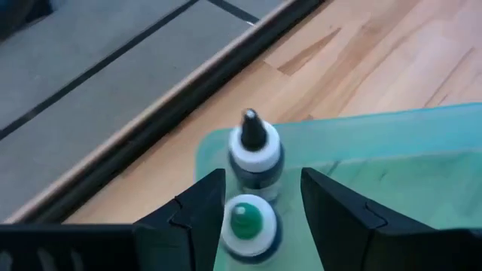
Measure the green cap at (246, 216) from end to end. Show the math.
Actual size ~ 1.5 cm
Edge pixels: (246, 203), (246, 239)
Size in pixels = 239 - 203 = 36 px
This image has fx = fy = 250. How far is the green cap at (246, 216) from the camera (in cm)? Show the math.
Distance from the camera = focal length * actual size / size in pixels = 250 * 1.5 / 36 = 10.4 cm
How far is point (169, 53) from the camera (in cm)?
155.4
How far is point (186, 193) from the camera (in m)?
0.079
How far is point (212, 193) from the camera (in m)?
0.081
